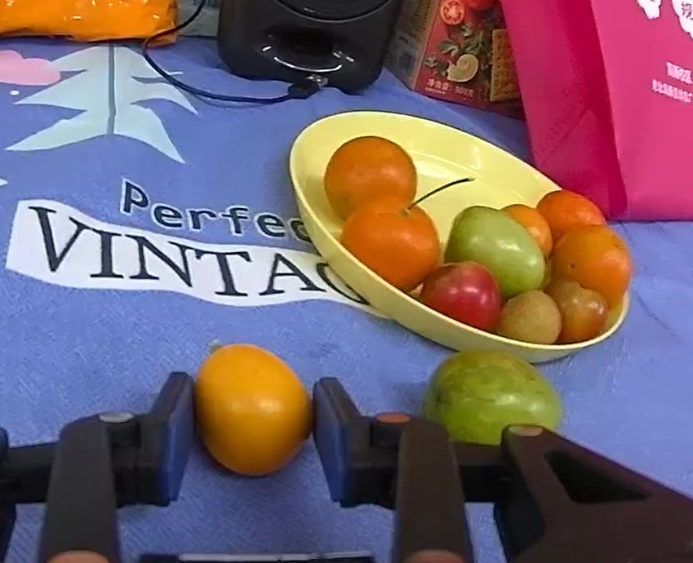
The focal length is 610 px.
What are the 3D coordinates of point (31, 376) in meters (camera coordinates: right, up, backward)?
(-0.088, -0.028, -0.154)

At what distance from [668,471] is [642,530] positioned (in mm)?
176

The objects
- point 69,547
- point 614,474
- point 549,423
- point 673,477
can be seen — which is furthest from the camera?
point 673,477

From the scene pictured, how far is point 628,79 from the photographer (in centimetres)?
36.3

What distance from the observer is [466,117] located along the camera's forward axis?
0.44m

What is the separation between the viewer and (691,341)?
11.84 inches

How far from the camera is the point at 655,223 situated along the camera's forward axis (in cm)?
41.6

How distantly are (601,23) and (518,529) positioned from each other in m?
0.35

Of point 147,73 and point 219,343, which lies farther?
point 147,73

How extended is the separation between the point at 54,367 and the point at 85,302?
31 mm

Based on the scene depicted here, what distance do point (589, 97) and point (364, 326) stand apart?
0.24 metres

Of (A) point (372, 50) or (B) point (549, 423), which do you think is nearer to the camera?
(B) point (549, 423)

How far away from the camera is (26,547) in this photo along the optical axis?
0.11m

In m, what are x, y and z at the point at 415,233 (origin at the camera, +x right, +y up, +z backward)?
(0.027, 0.018, -0.235)

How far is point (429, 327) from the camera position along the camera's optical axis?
0.23 meters

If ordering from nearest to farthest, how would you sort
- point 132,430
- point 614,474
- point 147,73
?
point 614,474 < point 132,430 < point 147,73

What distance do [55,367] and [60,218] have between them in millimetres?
70

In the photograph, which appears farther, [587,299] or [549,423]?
[587,299]

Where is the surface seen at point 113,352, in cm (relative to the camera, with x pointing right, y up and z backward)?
(-6.9, -2.2, -17.3)

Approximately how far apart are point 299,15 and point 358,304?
0.746 ft

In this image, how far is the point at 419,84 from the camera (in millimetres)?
447

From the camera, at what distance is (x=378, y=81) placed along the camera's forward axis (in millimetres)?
450

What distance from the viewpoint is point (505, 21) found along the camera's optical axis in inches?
15.69
